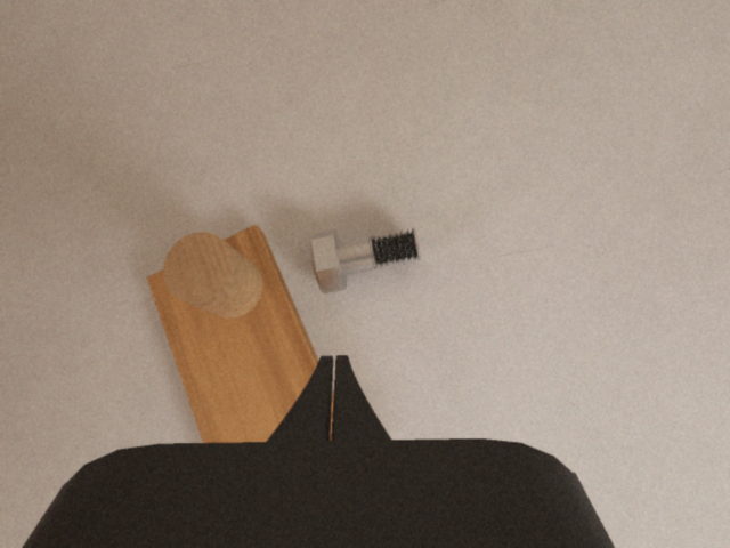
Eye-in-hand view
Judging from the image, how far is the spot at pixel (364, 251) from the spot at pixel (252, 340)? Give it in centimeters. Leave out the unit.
7.9
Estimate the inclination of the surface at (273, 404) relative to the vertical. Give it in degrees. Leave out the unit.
90
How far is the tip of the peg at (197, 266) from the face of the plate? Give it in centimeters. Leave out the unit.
4.4
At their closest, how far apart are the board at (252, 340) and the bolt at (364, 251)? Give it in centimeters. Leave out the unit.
1.9
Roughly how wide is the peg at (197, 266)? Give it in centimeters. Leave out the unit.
3.5
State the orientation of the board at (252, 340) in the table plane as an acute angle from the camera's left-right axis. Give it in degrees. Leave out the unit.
65
